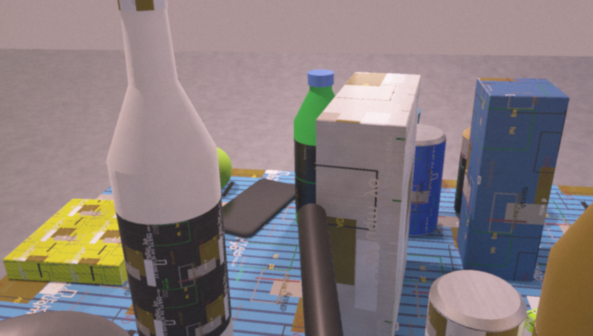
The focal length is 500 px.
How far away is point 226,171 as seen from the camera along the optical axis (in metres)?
0.697

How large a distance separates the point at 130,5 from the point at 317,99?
0.951 feet

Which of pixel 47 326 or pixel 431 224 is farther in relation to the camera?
pixel 431 224

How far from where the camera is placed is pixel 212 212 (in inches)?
14.02

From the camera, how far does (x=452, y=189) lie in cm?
71.5

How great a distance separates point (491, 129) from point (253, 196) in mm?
338

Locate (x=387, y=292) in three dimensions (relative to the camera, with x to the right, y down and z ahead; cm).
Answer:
(7.1, 9.6, 39.1)

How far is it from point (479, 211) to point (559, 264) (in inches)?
11.20

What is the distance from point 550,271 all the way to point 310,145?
1.213 feet

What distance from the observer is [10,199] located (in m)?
2.093

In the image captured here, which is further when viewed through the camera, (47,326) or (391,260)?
(47,326)

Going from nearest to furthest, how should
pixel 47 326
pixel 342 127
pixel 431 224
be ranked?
pixel 342 127 < pixel 47 326 < pixel 431 224

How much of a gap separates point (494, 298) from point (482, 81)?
0.271 meters

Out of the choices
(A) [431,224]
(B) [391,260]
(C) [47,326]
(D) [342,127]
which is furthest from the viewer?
(A) [431,224]

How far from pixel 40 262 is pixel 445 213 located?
479mm

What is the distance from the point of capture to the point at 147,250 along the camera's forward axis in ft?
1.133

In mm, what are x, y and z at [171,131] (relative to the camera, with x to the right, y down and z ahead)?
(-81, -24, 325)

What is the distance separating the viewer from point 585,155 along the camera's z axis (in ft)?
7.913

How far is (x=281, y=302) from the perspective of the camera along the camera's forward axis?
0.493 metres

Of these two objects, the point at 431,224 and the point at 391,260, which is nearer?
the point at 391,260

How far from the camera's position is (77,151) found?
101.66 inches

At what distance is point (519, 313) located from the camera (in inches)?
10.78

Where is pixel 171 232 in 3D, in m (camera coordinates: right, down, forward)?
(-0.084, 0.043, 0.339)
